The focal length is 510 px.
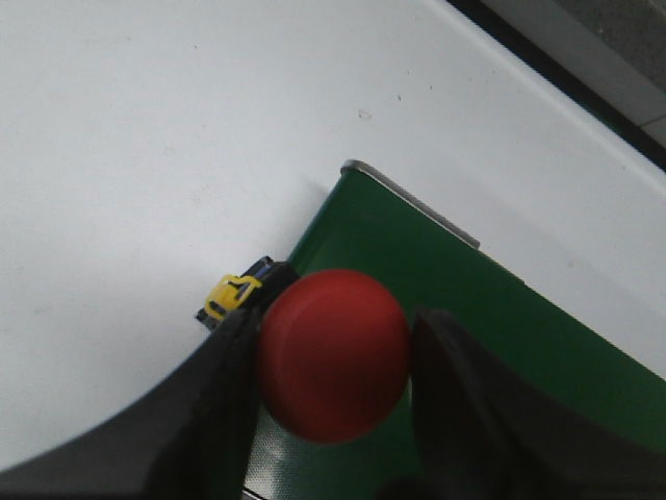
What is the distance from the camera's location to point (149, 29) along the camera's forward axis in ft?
1.021

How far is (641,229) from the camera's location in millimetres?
384

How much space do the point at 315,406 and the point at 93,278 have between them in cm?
20.9

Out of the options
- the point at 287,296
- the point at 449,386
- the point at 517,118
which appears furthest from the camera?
the point at 517,118

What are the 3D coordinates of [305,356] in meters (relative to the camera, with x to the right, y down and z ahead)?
(-0.006, 0.028, 0.110)

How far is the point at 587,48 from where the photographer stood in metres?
0.350

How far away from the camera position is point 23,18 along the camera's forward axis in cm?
29.1

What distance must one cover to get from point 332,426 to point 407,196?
16.4 cm

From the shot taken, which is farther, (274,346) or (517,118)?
(517,118)

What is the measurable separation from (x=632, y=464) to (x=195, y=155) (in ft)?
0.912

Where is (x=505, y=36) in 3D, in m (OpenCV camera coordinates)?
(0.127, -0.141, 0.381)

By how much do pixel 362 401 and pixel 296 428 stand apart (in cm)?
1.5

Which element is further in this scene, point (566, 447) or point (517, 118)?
point (517, 118)

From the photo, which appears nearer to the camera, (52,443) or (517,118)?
(52,443)

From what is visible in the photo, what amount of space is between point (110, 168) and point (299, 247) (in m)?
0.125

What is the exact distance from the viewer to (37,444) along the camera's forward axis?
0.255 m

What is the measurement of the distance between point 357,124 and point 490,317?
0.152 meters

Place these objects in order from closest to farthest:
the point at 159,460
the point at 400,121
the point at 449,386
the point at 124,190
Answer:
the point at 159,460, the point at 449,386, the point at 124,190, the point at 400,121

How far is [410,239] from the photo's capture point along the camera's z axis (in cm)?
25.4

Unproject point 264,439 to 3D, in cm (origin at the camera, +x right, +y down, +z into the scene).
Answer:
(-2.9, 9.0, 21.8)

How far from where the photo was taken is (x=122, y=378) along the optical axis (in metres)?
0.270

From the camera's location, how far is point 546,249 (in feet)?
1.178

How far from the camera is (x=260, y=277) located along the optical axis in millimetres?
179
